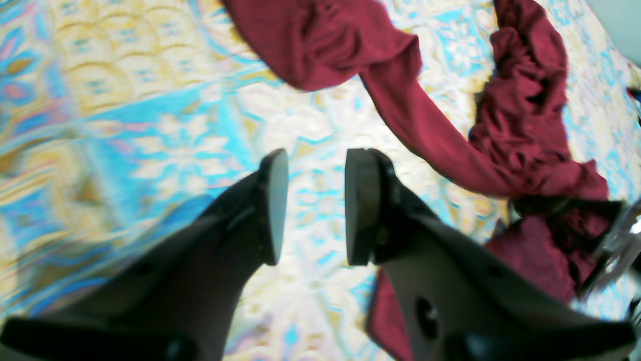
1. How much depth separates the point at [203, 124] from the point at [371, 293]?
0.052 metres
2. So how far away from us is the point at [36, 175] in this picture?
0.161 metres
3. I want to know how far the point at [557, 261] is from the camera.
0.354 metres
